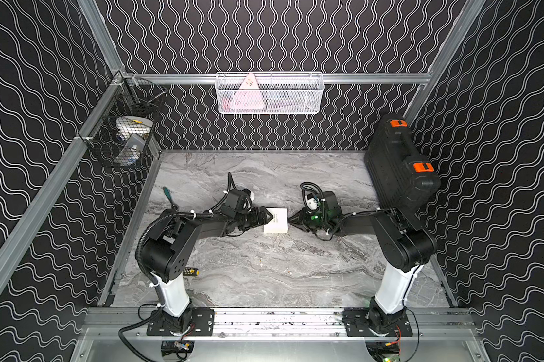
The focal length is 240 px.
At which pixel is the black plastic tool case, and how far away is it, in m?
(391, 157), 0.927 m
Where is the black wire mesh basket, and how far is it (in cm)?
(123, 133), 84.0 cm
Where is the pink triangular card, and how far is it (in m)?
(249, 96), 0.879 m
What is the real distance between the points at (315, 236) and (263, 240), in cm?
20.2
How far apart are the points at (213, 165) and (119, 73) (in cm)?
51.7
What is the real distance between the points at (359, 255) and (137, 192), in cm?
96.3
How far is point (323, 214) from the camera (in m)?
0.812
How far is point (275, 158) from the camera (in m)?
1.217
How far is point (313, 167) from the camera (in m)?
1.173
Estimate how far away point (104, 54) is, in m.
0.863
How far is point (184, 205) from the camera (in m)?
1.030
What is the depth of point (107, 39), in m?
0.830
